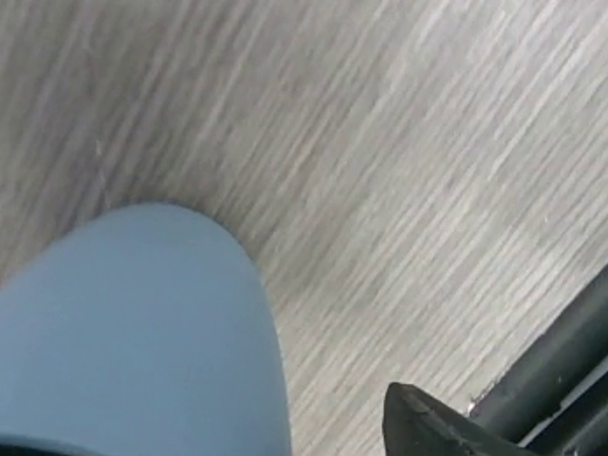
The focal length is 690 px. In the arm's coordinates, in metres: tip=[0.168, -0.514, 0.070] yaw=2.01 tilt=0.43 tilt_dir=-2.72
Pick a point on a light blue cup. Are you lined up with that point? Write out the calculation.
Light blue cup: at (123, 358)
Spot straight below the gripper: (224, 289)
Offset right in the image ≈ -0.015 m
Offset up in the image ≈ 0.030 m (measured in the arm's xy plane; from this camera angle, the point appears below the landing spot)
Image right, in the arm's axes = (cos(yaw), sin(yaw)) = (cos(2.01), sin(2.01)) = (-0.425, 0.905)
Image up, in the arm's axes = (-sin(yaw), cos(yaw)) = (-0.905, -0.425)
Move = offset right * image right + offset up * image up = -0.015 * (-0.425, 0.905) + 0.030 * (-0.905, -0.425) = (-0.021, -0.026) m
Goal = tip + move = (0.168, -0.514) + (-0.021, -0.026) = (0.147, -0.540) m
Distance to move = sqrt((-0.021)^2 + (-0.026)^2) = 0.033 m
Lined up (within 0.02 m)? 0.033 >= 0.02, so no
